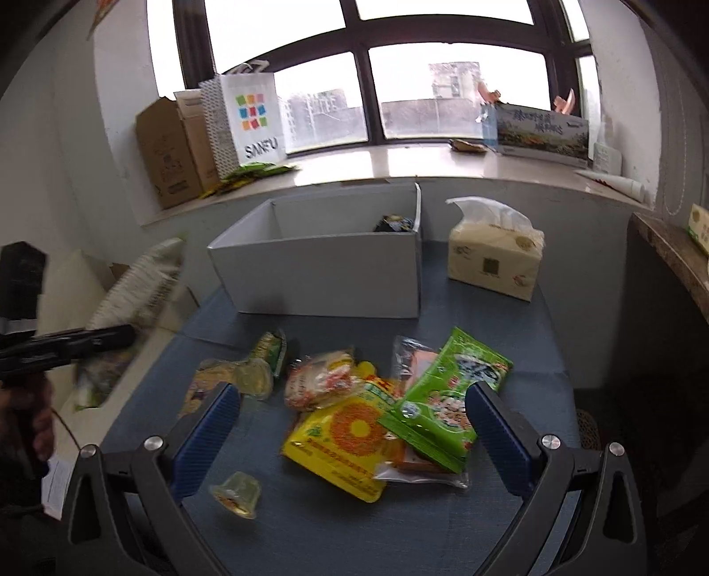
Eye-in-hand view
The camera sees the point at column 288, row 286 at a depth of thirty-six centimetres.
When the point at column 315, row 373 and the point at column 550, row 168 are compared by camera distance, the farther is the point at column 550, row 168.
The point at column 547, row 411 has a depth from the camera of twenty centimetres.
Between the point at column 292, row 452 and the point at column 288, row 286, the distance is twenty-two centimetres.
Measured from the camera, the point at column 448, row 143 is seventy-eight centimetres away.
